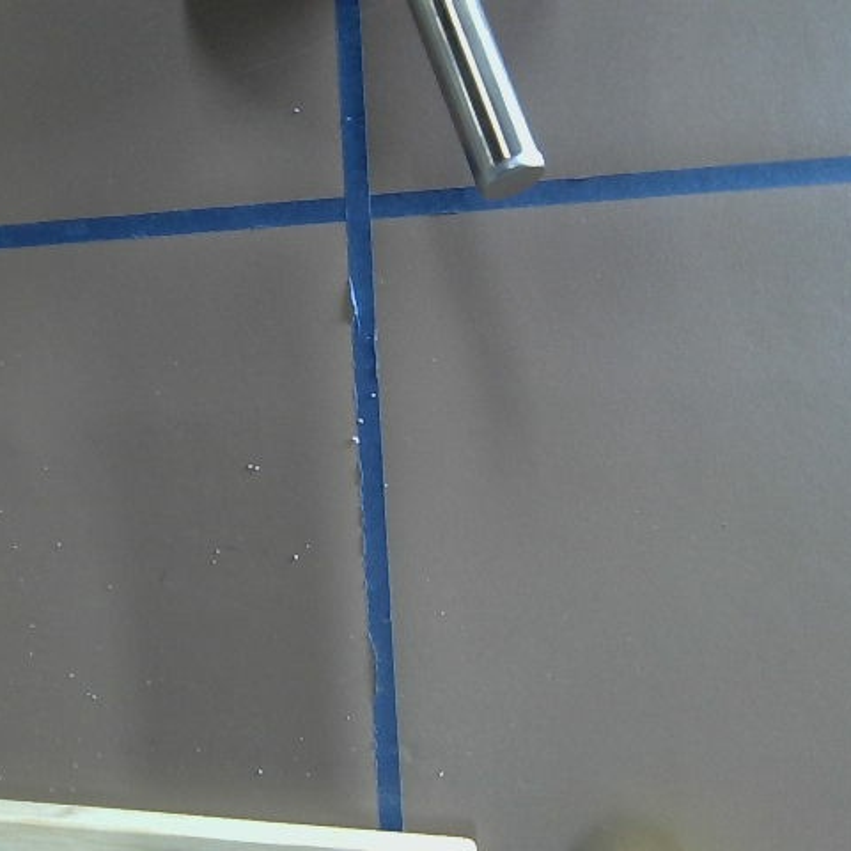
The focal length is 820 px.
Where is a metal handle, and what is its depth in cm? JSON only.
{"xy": [476, 98], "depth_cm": 22.2}
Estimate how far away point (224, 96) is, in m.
0.338
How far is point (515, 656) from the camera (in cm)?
33.7
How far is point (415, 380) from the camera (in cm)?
33.6
